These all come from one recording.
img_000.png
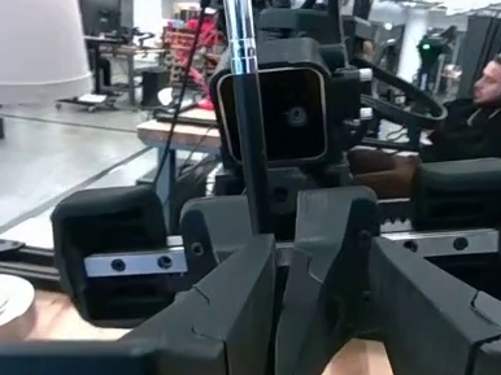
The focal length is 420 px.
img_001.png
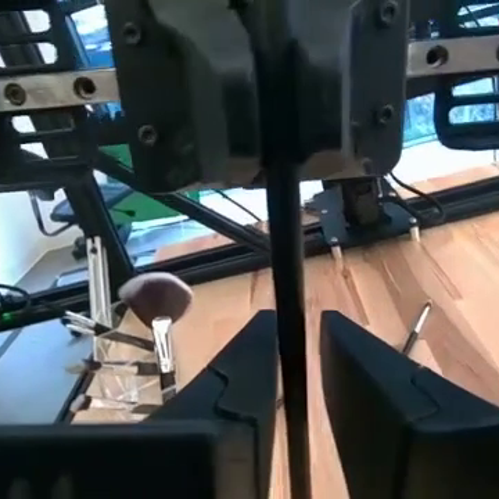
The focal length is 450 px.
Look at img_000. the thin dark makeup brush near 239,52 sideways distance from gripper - Left by 2.5 cm.
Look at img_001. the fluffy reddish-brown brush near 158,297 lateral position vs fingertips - Left by 9.6 cm.
